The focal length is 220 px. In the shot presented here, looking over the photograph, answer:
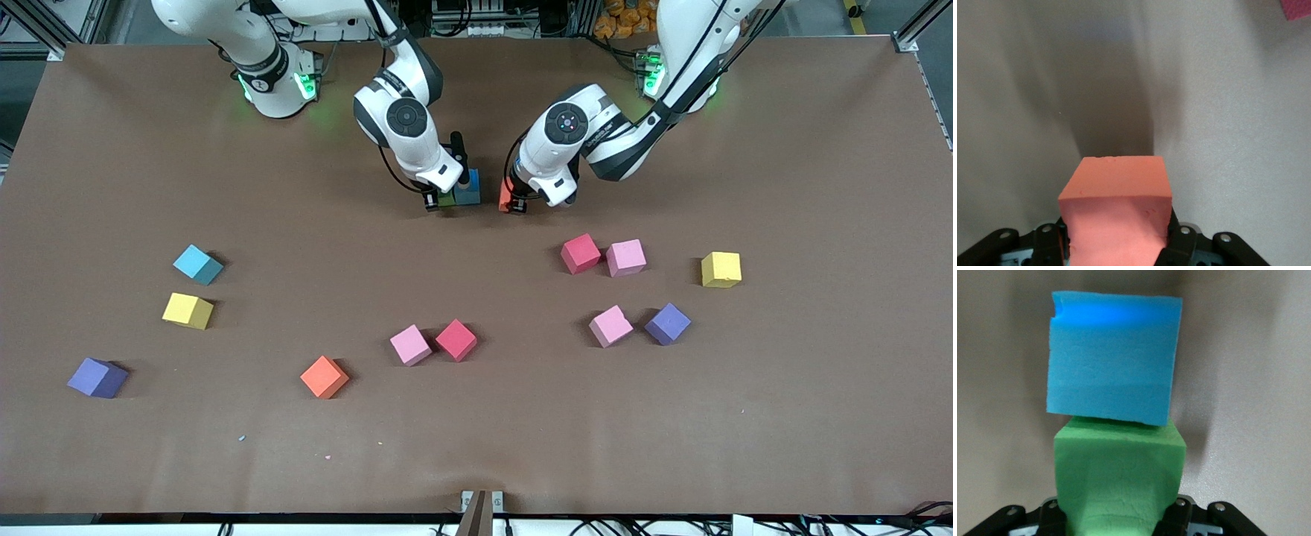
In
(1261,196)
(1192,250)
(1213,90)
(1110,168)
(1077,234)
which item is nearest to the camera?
(1192,250)

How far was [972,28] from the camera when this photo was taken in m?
0.18

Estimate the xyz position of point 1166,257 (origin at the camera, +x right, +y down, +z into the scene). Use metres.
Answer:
(0.012, 0.049, 0.085)

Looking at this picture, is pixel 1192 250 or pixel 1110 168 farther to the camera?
pixel 1110 168

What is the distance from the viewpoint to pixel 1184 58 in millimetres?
165

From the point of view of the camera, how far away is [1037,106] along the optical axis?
0.20 m

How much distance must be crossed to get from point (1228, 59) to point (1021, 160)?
21.7 centimetres

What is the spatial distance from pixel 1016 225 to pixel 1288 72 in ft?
1.05

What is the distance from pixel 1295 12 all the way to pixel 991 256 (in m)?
0.22

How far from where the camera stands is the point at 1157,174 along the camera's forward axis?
0.433ft

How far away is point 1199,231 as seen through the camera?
0.11m

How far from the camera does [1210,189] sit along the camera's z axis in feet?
0.66

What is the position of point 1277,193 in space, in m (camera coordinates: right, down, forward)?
(0.128, 0.052, 0.192)

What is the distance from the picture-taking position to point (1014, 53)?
0.604ft

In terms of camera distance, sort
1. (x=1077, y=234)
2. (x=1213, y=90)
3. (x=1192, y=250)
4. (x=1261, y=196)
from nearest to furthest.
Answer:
(x=1192, y=250) < (x=1077, y=234) < (x=1213, y=90) < (x=1261, y=196)

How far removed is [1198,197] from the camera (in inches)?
8.13

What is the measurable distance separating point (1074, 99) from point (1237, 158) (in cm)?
15.3

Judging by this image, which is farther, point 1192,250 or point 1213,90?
point 1213,90

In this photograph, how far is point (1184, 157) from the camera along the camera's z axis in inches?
7.65

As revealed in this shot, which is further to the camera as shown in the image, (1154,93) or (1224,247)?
(1154,93)

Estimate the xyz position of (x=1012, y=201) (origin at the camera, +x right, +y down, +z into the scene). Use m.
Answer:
(-0.143, 0.076, 0.246)

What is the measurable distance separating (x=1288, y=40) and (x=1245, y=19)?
3.4 centimetres

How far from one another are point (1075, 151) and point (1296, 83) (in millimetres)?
193
